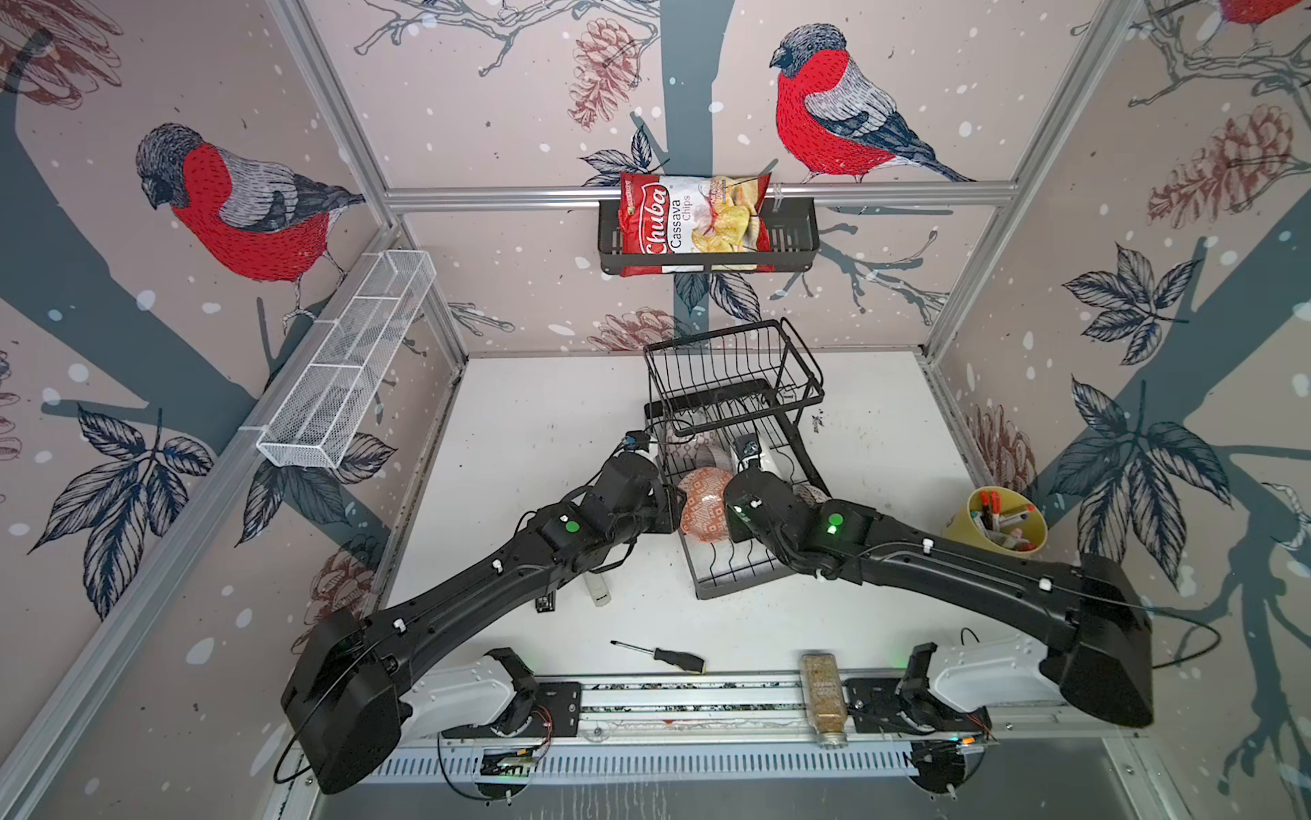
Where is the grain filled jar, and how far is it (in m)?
(823, 698), 0.713 m
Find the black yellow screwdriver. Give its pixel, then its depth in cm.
(694, 664), 77.4 cm
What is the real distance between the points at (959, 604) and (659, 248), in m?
0.694
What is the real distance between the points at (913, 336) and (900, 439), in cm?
32.3
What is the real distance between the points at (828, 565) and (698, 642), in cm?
38.2
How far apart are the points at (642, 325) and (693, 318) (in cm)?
12.7
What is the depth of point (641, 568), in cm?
89.4
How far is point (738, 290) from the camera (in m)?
1.151
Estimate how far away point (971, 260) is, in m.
1.068
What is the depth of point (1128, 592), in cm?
43.7
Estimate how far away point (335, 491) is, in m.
0.837
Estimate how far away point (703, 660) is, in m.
0.781
